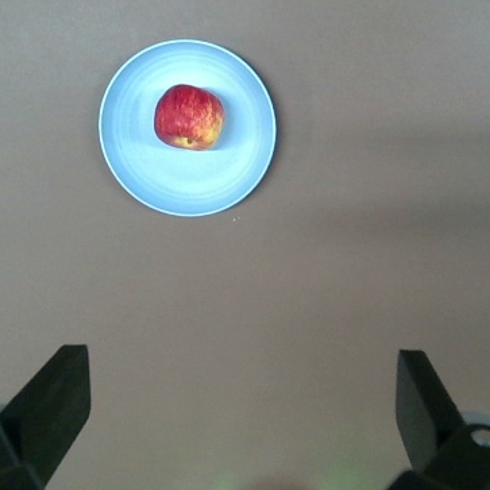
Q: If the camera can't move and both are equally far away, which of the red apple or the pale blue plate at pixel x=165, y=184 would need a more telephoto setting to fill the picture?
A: the red apple
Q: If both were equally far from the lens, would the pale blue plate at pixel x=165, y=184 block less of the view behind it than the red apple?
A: no
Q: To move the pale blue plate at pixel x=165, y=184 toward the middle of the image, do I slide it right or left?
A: right
